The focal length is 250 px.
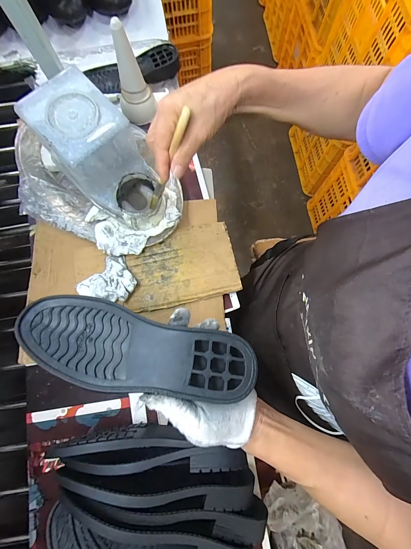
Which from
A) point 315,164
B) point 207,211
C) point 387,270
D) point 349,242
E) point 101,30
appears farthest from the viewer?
point 315,164

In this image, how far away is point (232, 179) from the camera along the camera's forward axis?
4.494 ft

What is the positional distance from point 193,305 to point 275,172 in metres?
1.215

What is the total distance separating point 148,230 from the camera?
412 millimetres

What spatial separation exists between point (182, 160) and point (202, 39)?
3.895 feet

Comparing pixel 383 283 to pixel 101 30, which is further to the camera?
pixel 101 30

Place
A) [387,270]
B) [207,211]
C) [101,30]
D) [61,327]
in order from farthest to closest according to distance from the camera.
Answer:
[101,30] → [207,211] → [61,327] → [387,270]

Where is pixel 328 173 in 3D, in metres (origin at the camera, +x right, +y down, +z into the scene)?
(0.552, -0.455, 1.132)

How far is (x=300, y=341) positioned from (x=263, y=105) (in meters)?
0.302

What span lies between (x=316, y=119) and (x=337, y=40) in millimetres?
909

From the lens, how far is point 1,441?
0.635 m

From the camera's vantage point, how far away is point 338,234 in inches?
9.01

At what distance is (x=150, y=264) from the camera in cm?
41.3

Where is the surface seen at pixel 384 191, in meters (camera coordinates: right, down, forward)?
(0.168, -0.078, 0.236)

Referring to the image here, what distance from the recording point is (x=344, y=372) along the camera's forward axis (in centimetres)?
18.8

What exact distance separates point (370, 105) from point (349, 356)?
10.46 inches

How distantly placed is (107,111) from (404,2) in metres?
0.813

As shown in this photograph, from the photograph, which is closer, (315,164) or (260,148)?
(315,164)

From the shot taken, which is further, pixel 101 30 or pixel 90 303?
pixel 101 30

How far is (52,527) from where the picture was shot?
0.324 m

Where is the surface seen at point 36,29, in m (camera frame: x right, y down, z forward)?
(-0.272, -0.393, 0.403)

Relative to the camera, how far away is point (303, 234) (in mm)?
1286

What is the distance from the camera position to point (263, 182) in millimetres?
1381
